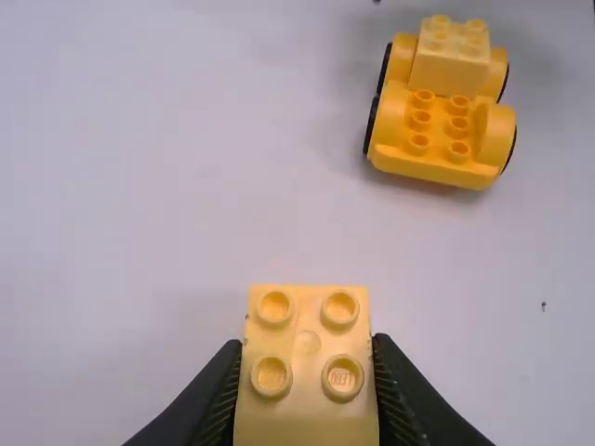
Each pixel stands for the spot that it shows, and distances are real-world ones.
The spot at (387, 155) from the spot at (231, 308), distance? -> About 8.5 cm apart.
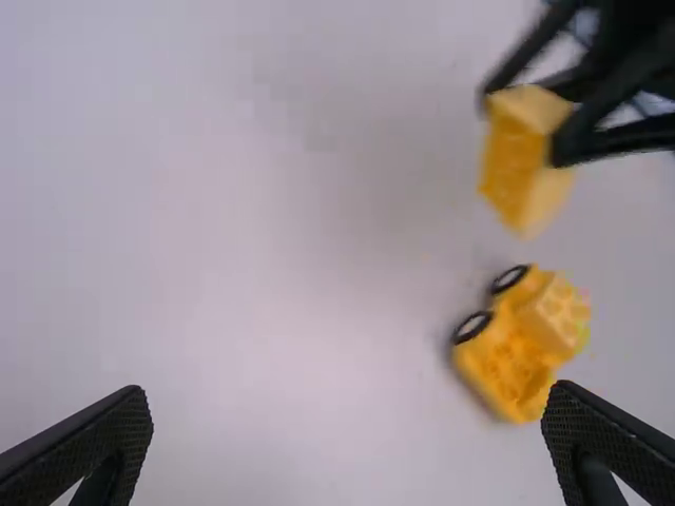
The spot at (358, 100) from the spot at (175, 482), distance? -> About 24.6 cm apart.
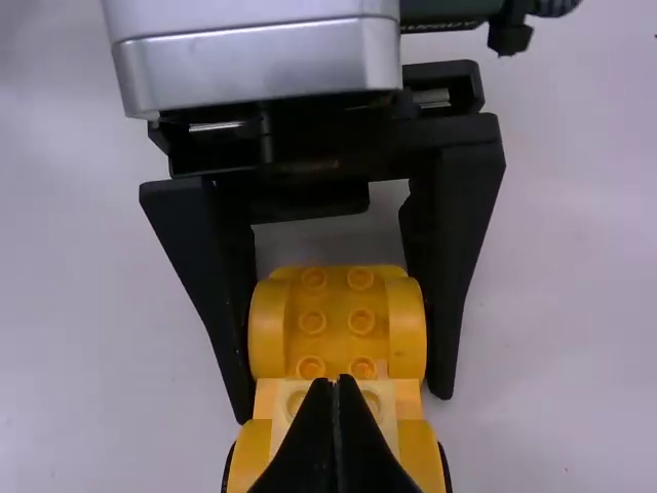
The spot at (514, 69) from the spot at (277, 411), distance? -> About 23.5 cm apart.
